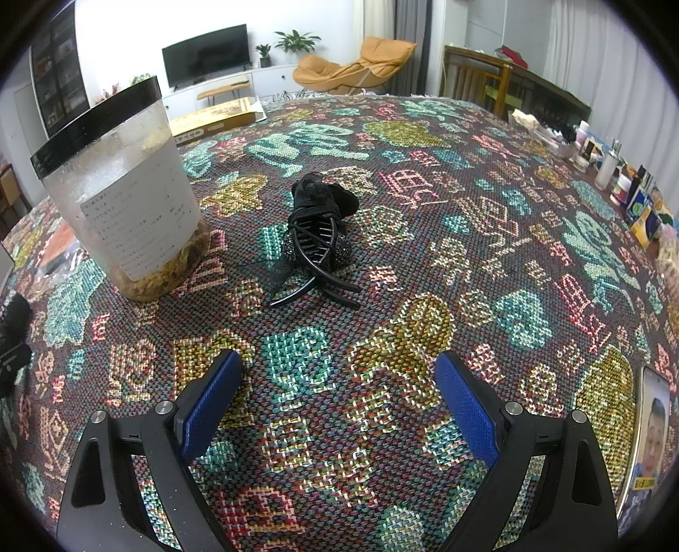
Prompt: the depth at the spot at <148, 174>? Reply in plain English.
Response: Estimated at 95 mm.

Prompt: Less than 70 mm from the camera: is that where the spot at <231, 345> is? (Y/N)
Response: N.

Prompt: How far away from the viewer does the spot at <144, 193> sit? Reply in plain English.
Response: I'd estimate 97 mm.

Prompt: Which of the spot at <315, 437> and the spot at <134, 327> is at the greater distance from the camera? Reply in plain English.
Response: The spot at <134, 327> lies farther out.

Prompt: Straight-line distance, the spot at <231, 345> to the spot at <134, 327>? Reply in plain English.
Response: Roughly 71 mm in a straight line.

